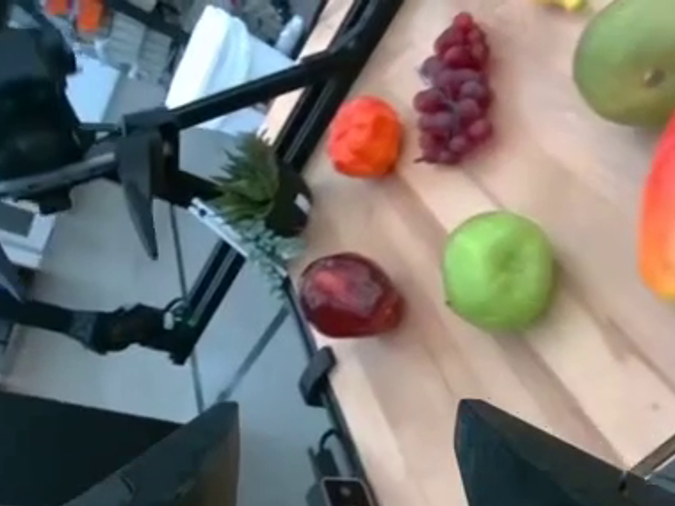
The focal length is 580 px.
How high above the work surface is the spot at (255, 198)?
Approx. 7.4 centimeters.
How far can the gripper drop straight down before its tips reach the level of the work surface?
Approx. 26.3 centimeters.
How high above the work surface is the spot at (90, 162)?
Approx. 27.3 centimeters.
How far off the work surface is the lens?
Approx. 33.2 centimeters.
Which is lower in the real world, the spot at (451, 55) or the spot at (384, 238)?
The spot at (384, 238).
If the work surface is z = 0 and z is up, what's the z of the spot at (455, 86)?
Approx. 3.5 centimeters.
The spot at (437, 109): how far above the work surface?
Approx. 3.6 centimeters.
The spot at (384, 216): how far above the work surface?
Approx. 0.0 centimeters.
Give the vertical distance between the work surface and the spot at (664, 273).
Approx. 5.3 centimeters.
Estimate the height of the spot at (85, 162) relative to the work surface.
Approx. 27.6 centimeters.
